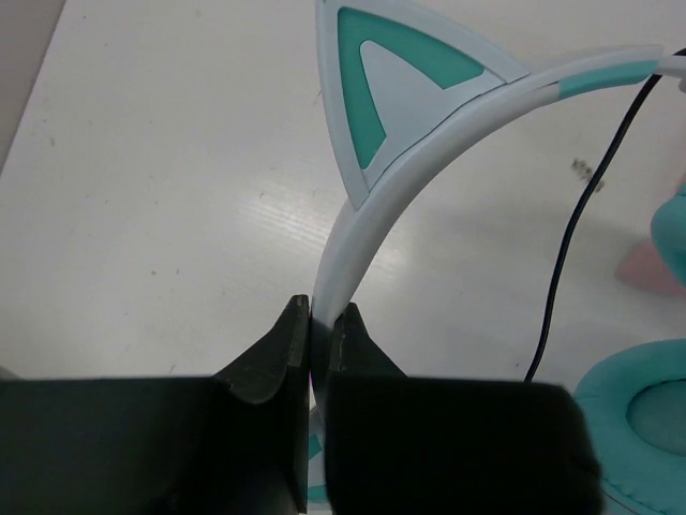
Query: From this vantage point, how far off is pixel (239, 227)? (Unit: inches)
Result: Maybe 15.4 in.
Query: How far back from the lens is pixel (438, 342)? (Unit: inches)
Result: Roughly 13.9 in from the viewpoint.
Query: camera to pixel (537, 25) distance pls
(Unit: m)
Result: 0.348 m, roughly.
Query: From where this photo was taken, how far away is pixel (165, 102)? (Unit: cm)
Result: Depth: 41.3 cm.
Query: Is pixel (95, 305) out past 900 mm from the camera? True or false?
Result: False.
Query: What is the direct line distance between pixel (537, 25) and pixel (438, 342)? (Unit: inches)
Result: Best guess: 10.9 in.
